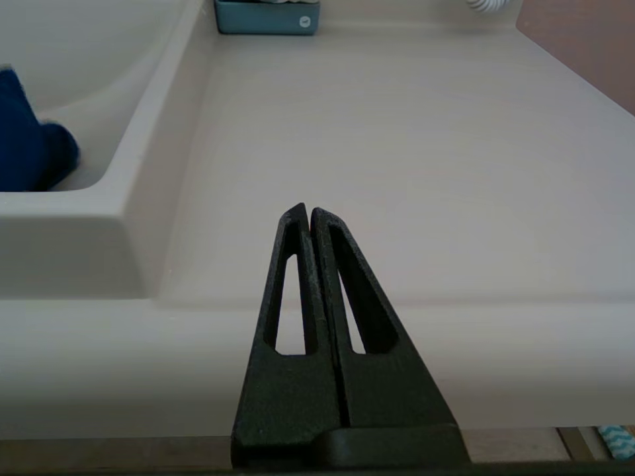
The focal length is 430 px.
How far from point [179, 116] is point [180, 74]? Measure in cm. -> ~3.5 centimetres
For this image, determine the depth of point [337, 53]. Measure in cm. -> About 48.3 centimetres from the camera.
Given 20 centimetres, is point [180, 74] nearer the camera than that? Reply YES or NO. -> NO
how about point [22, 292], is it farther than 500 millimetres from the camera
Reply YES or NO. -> NO
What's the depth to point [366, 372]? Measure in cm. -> 7.6 centimetres.
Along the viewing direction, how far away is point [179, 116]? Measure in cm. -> Close to 30.2 centimetres.
